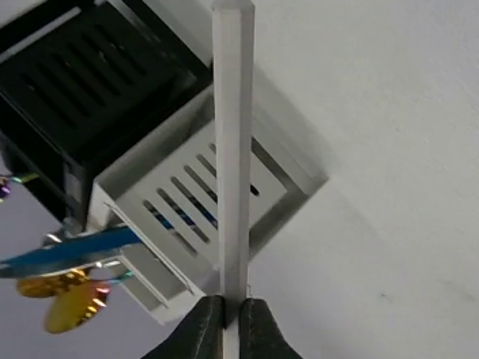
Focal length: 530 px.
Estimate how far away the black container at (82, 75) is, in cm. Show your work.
True size ≈ 11.0 cm
Edge pixels: (23, 14), (131, 145)
Size in the image = √((131 - 23)² + (145 - 14)²) = 170 px
Distance = focal length × true size / size in the image = 530 × 11.0 / 170 = 34.3 cm
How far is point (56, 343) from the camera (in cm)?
64.0
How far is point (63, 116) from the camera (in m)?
0.348
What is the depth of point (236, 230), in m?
0.123
